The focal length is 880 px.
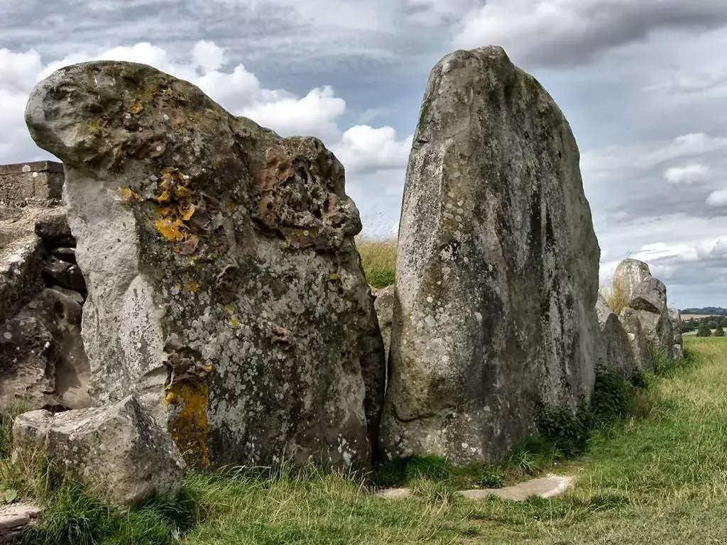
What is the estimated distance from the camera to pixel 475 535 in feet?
20.9

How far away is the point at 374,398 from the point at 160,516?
3.44 metres

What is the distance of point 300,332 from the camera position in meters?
7.79

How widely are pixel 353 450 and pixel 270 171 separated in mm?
2685

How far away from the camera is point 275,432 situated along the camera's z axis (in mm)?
7426

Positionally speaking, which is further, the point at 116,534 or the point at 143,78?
the point at 143,78

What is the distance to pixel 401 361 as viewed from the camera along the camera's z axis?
839 cm

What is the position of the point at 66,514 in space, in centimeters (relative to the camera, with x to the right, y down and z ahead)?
(-180, 146, 530)

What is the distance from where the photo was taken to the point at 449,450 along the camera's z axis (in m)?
8.16

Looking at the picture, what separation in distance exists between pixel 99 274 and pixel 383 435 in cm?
312

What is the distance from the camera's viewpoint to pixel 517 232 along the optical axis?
9.30 metres

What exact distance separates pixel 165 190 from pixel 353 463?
296 cm

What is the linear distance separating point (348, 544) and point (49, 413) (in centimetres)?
233

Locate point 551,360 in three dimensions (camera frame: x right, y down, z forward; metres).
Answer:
(2.09, 0.97, 9.73)

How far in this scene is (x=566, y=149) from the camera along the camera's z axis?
11.0 m

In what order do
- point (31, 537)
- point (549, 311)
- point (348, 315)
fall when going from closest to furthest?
point (31, 537)
point (348, 315)
point (549, 311)

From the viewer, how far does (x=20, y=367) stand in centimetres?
864

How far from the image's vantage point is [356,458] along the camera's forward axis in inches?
316

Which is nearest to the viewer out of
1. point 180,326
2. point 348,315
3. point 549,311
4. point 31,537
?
point 31,537

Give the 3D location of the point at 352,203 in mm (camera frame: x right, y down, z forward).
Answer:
(-111, -695, 8805)

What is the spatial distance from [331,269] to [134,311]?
209 centimetres

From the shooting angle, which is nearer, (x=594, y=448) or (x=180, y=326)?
(x=180, y=326)

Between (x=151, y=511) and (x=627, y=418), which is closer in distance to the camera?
(x=151, y=511)
